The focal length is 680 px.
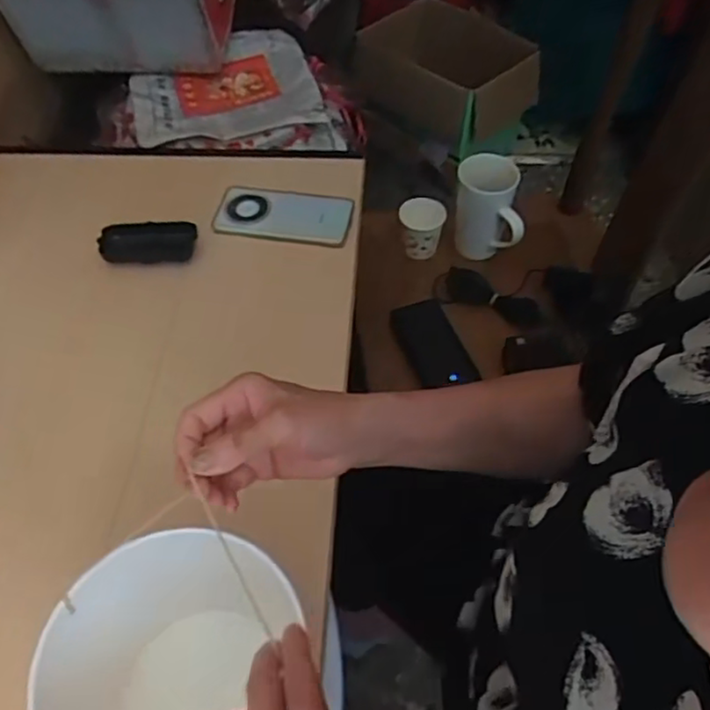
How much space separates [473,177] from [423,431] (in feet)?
2.042

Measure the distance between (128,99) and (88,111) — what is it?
0.108 m

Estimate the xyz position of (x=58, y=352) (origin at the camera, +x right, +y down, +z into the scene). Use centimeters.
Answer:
(-39.3, -0.3, 89.6)

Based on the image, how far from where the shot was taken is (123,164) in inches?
36.83

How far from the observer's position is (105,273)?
892 millimetres

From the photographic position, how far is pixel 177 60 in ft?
4.282

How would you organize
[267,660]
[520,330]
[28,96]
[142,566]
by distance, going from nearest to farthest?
1. [267,660]
2. [142,566]
3. [520,330]
4. [28,96]

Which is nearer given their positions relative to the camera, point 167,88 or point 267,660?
point 267,660

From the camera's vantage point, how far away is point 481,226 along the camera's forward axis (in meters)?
1.054

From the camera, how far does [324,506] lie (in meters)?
0.616

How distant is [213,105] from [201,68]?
0.262 feet

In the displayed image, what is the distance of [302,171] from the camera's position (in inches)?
35.51

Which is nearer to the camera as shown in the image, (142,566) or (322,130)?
(142,566)

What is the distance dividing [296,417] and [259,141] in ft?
2.990

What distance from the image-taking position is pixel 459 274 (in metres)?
1.047

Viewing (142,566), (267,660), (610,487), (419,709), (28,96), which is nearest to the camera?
(610,487)

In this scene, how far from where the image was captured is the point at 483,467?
1.719ft

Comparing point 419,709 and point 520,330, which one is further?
point 419,709

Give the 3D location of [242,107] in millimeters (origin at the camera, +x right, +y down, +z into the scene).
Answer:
(-220, -485, 1326)

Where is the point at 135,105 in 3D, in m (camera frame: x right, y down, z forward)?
(-0.415, -0.471, 1.279)

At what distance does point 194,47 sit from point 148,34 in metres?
0.086

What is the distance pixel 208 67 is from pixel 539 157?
124.0cm

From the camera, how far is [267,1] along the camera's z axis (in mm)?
1521
